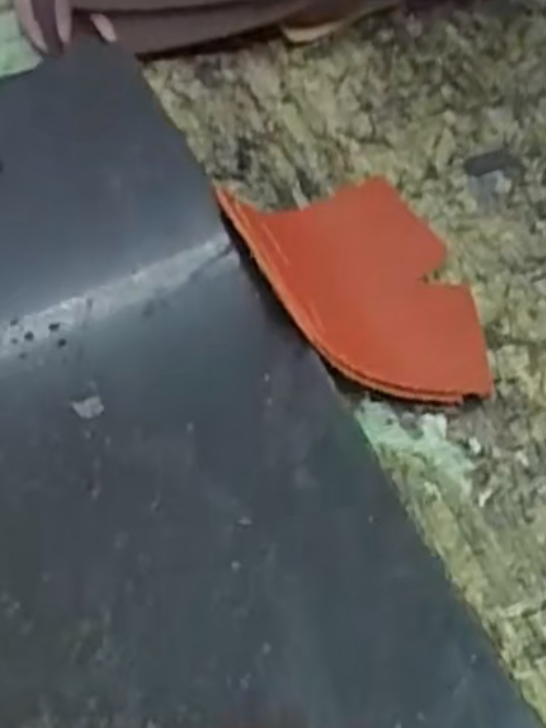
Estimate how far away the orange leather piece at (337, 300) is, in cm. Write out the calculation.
Endpoints: (216, 185), (491, 391)
Physical size ≈ 11.5 cm
Size in the image = √((491 − 216)² + (391 − 185)²) = 344 px
Focal length ≈ 950 px
Distance from the camera = focal length × physical size ÷ size in the image = 950 × 11.5 ÷ 344 = 31.8 cm
